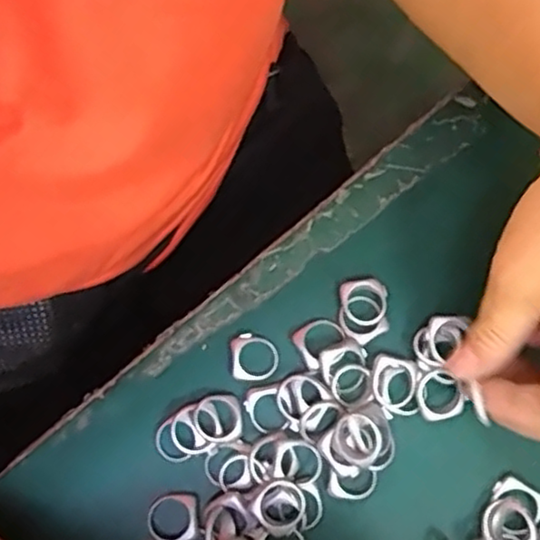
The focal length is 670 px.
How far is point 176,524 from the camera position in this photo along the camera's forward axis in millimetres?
291

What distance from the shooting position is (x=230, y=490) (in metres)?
0.29

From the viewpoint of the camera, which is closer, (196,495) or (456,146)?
(196,495)

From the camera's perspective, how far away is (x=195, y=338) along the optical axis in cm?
30.7

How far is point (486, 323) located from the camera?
0.26m

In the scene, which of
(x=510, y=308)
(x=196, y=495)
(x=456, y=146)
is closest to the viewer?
(x=510, y=308)

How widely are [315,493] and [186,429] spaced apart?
63 millimetres

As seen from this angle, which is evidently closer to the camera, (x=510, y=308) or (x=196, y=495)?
(x=510, y=308)

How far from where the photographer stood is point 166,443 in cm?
29.6

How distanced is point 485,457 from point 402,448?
37 millimetres

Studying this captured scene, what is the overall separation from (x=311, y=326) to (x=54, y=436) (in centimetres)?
12.7

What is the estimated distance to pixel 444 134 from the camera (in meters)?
0.33

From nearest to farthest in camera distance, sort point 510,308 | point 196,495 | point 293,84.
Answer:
point 510,308, point 196,495, point 293,84

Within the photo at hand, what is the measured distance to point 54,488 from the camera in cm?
29.5

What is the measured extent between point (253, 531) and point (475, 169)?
0.645 ft

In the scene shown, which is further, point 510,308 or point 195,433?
point 195,433

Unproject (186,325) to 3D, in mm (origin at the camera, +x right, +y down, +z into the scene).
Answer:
(-39, 26, 308)

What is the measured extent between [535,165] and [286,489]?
188mm

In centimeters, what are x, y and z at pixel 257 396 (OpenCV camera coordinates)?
(-0.6, 5.7, 29.8)

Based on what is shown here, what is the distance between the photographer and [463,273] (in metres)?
0.31

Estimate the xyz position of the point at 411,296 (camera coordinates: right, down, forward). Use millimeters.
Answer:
(65, 12, 308)

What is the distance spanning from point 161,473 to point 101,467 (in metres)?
0.03

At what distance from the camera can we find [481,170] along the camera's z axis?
325mm
